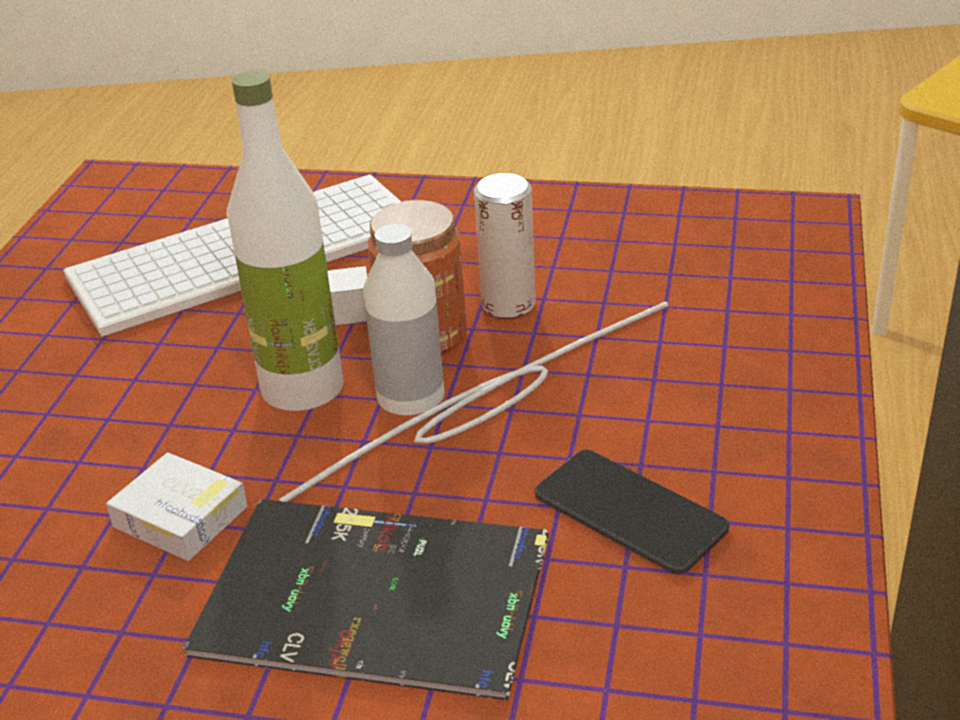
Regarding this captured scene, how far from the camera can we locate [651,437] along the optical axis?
1.115 meters

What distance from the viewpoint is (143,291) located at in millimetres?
1319

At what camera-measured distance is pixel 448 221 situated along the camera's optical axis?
118.1cm

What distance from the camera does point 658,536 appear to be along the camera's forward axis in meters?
1.006

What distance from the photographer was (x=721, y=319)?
1.253m

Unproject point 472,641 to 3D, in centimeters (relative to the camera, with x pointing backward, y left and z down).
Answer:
(-92.9, 0.5, 19.9)

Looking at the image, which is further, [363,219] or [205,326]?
[363,219]

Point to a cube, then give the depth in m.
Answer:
[348,295], 1.264 m

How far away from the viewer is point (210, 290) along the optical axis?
132.2cm

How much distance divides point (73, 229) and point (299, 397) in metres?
0.457

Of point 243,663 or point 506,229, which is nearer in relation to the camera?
point 243,663

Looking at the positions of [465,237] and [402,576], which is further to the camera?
[465,237]

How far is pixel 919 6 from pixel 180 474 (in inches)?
119.93

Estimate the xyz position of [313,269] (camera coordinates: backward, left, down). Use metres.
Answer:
(-1.105, 0.140, -0.076)

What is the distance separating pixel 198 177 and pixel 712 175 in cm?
165.7

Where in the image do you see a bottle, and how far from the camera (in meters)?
(403, 326), 1.104 meters

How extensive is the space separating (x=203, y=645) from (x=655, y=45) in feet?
9.576

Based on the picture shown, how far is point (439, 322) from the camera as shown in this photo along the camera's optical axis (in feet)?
3.958

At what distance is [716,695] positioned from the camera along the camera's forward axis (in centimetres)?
88.9
